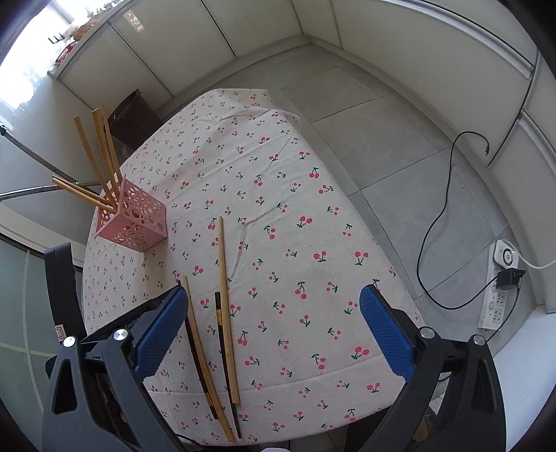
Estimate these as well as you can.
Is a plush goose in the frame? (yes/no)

No.

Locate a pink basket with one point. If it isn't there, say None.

column 134, row 223

